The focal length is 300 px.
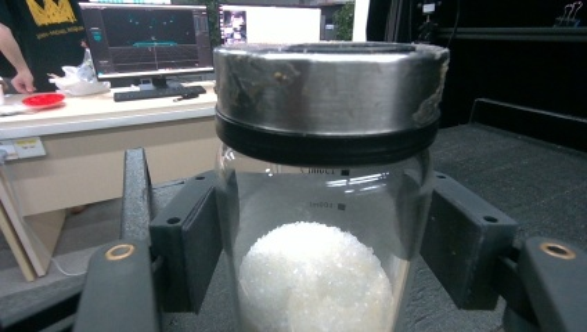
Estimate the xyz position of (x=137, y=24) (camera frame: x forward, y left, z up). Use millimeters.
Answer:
(1413, 739, 674)

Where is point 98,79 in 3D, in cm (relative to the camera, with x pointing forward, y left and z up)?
(143.0, 93.4, 41.7)

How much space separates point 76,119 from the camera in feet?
3.76

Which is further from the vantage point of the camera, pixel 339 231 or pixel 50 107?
pixel 50 107

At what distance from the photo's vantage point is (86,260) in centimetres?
139.4

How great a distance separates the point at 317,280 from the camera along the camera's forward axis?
75 millimetres

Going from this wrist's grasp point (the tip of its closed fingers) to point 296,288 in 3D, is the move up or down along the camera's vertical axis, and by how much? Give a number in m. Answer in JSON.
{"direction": "down", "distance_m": 0.024}

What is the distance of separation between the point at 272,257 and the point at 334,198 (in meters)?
0.02

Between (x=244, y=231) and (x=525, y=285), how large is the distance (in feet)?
0.21

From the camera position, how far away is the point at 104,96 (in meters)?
1.43

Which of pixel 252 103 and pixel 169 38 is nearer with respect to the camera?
pixel 252 103

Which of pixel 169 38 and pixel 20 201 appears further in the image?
pixel 169 38

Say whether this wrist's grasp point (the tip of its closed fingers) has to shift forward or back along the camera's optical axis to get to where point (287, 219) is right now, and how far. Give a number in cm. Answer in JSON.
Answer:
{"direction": "back", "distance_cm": 4.2}

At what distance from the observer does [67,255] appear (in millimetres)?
1424

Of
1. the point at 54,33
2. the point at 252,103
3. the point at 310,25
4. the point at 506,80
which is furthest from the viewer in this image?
the point at 310,25

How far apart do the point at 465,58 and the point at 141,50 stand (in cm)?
143.1

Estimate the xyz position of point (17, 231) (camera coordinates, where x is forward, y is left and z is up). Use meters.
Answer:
(1.168, 1.082, -0.256)

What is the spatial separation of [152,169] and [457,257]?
4.580 ft

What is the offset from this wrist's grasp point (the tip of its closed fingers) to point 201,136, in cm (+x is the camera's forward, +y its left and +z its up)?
(122.9, 42.2, 14.2)

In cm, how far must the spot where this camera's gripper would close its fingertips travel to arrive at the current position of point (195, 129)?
129.7

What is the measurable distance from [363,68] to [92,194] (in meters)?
1.50

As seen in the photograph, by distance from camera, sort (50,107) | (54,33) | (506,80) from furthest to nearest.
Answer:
(54,33) > (50,107) > (506,80)

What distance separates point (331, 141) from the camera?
0.06 meters

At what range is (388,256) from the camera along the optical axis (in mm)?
77

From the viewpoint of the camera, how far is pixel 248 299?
84mm

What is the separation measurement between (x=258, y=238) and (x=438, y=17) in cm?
130.5

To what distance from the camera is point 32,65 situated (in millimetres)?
1422
